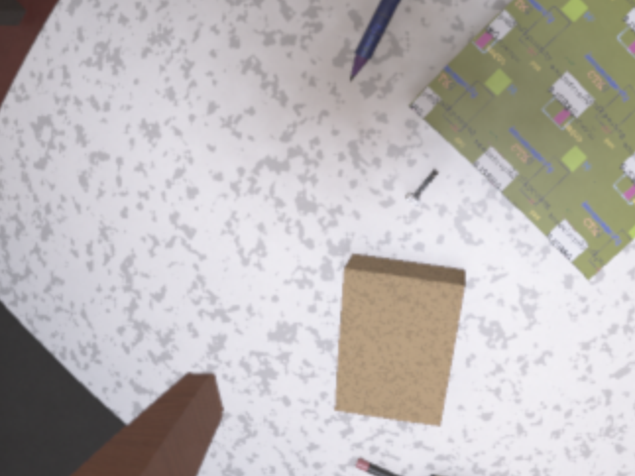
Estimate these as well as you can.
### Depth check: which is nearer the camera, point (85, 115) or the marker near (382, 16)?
marker near (382, 16)

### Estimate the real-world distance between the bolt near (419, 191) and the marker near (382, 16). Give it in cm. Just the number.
12.2

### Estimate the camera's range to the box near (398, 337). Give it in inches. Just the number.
14.9

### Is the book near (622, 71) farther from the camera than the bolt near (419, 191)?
No.

